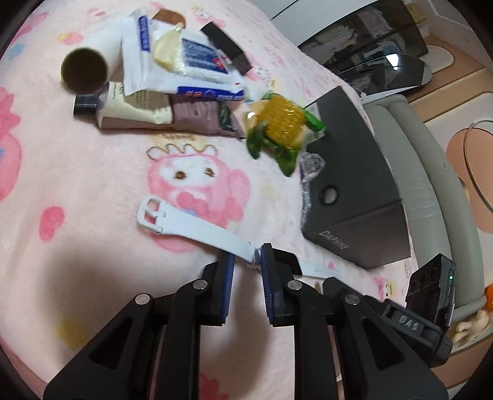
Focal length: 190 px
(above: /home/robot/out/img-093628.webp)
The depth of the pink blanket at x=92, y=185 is seven centimetres.
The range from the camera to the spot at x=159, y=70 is nine centimetres.
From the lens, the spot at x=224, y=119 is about sixteen centimetres away.
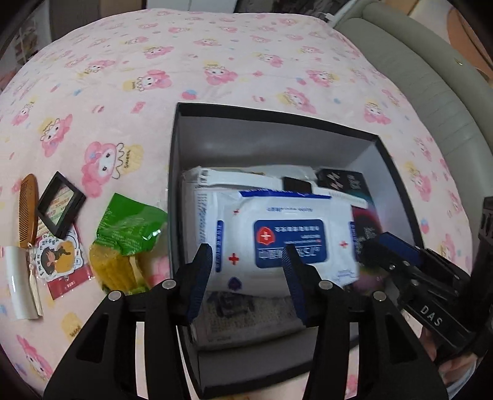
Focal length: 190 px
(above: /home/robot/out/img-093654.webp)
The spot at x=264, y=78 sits thirty-eight centimetres from the camera.
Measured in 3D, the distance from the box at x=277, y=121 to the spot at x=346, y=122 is twenty-eight centimetres.
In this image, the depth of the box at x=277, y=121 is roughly nineteen centimetres.
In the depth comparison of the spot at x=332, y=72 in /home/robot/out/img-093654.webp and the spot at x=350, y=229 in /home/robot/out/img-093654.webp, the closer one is the spot at x=350, y=229 in /home/robot/out/img-093654.webp.
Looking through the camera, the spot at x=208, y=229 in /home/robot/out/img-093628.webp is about ten centimetres away.
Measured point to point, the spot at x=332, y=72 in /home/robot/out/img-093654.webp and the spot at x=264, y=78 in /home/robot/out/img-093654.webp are twenty-five centimetres apart.
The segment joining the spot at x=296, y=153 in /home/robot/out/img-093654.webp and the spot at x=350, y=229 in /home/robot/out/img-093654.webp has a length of twelve centimetres.
